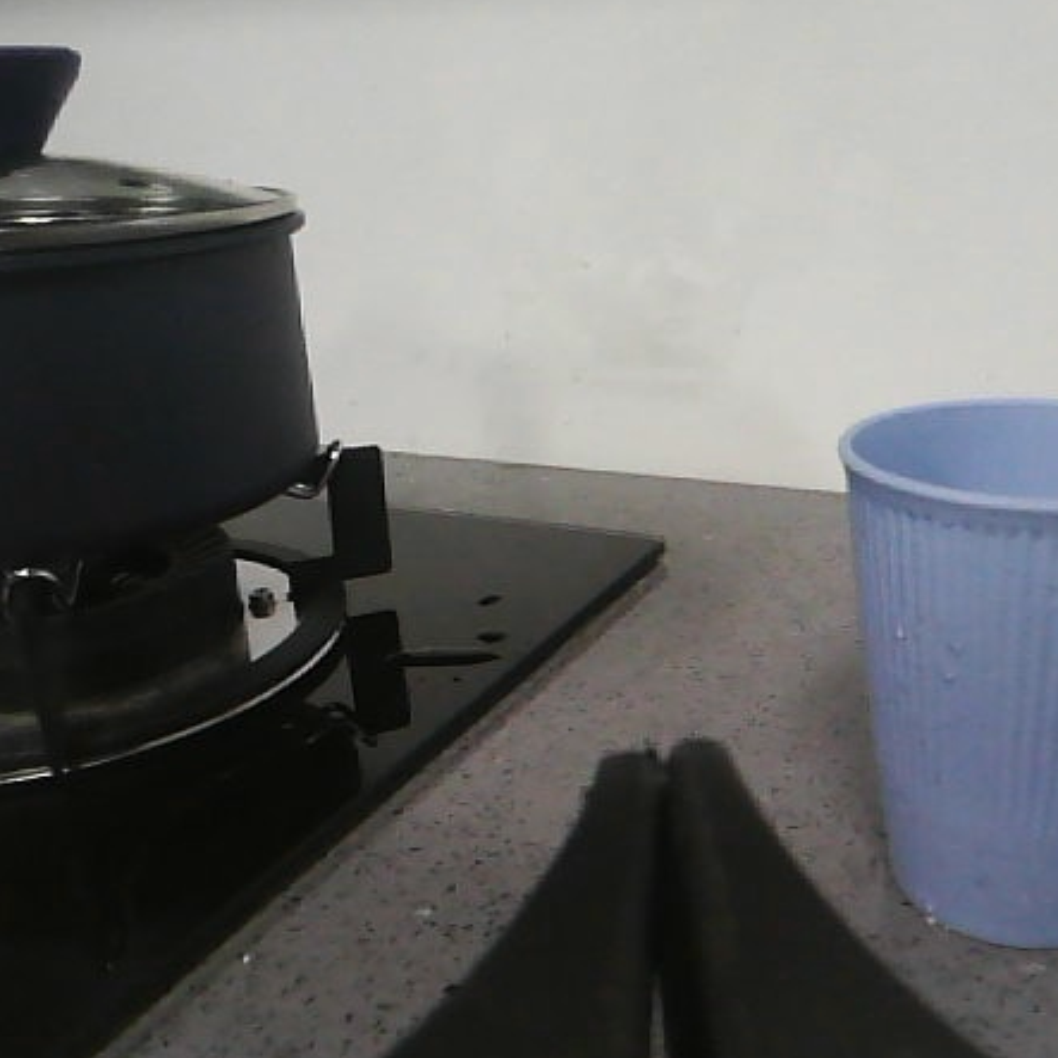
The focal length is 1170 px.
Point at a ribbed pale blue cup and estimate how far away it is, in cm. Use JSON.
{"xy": [1042, 540], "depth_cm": 21.1}
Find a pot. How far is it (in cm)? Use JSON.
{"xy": [103, 366], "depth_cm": 30.9}
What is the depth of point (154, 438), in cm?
32.3
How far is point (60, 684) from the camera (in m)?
0.338
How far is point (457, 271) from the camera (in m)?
0.620
